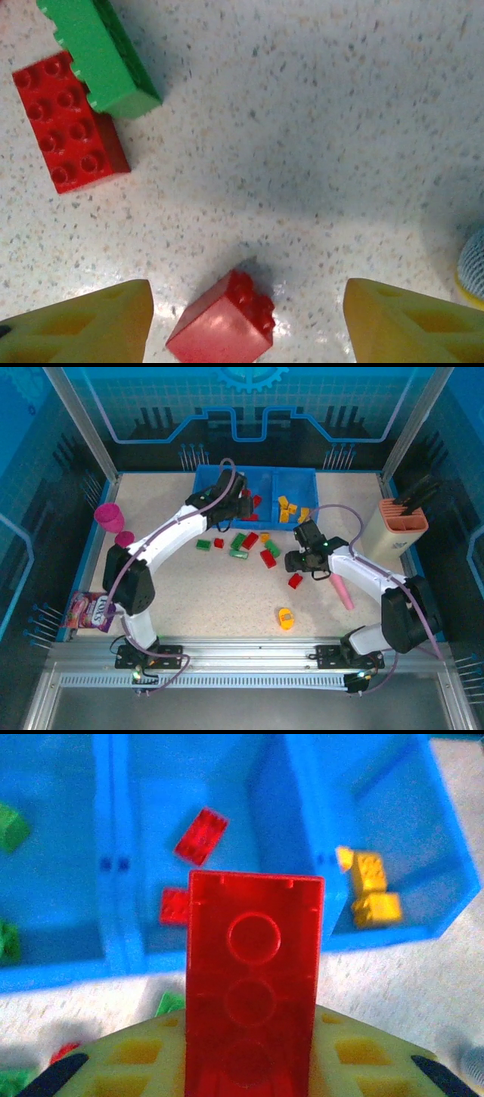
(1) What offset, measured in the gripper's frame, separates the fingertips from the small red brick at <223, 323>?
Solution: 0.010 meters left, 0.040 meters down, 0.021 meters forward
